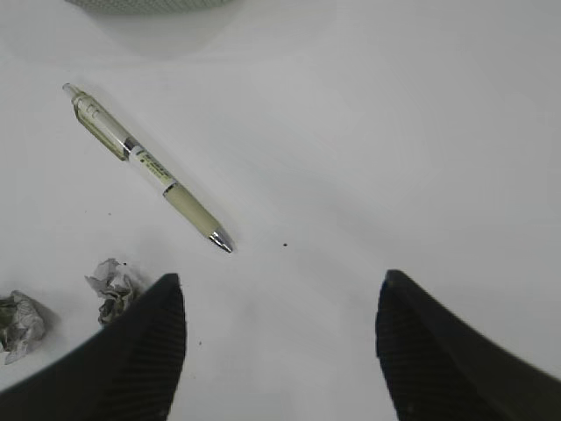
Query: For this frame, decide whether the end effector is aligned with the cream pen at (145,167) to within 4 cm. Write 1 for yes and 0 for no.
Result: 0
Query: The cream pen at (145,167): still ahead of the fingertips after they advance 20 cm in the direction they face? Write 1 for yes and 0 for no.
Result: 0
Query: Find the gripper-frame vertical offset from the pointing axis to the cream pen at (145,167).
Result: down 2.2 cm
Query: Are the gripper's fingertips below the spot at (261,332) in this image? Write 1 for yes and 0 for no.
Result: 0
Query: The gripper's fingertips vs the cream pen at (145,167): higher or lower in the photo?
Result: lower
